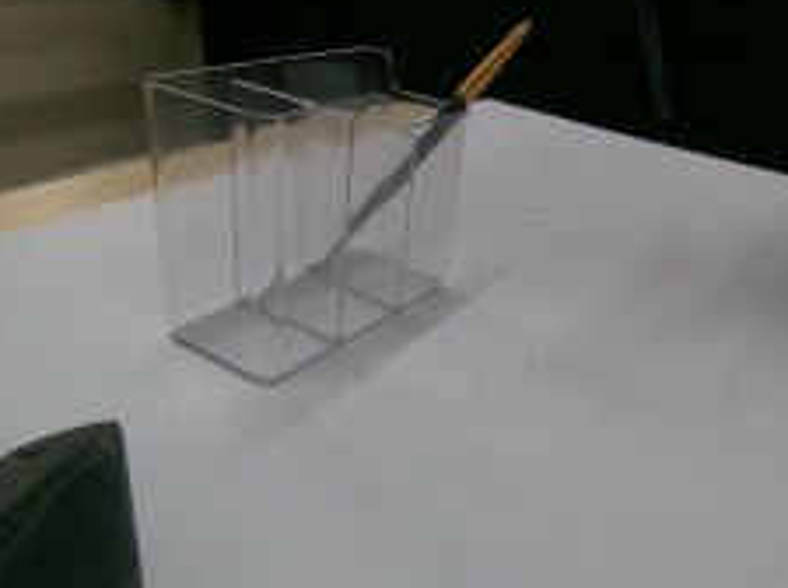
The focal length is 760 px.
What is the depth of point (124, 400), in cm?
27.4
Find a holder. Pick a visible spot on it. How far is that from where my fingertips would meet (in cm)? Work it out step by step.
Where the fingertips would meet: pixel (489, 449), depth: about 11.4 cm
Holder: pixel (285, 208), depth: about 25.8 cm
Forward = object depth - fingertip depth = 25.8 - 11.4 = 14.4 cm
Right of the fingertips: about -5.7 cm
Down from the fingertips: about -7.3 cm
Total distance = sqrt(forward^2 + right^2 + down^2) = sqrt(14.4^2 + (-5.7)^2 + (-7.3)^2) = 17.1 cm
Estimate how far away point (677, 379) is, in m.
0.33
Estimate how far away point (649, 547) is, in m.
0.24
